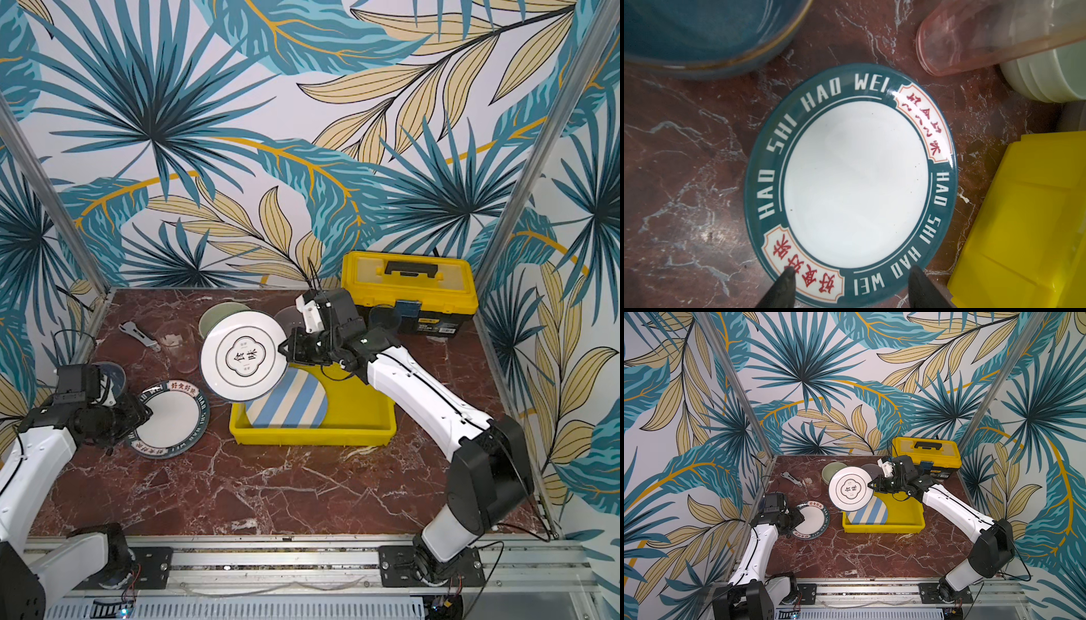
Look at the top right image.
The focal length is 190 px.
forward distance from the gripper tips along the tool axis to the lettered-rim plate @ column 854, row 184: 0.089 m
